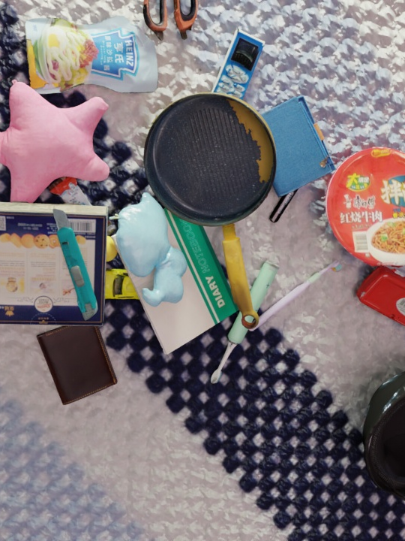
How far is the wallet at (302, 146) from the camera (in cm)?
109.0
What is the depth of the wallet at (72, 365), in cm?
109.1
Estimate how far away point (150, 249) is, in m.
1.004
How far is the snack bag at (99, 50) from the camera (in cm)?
100.7
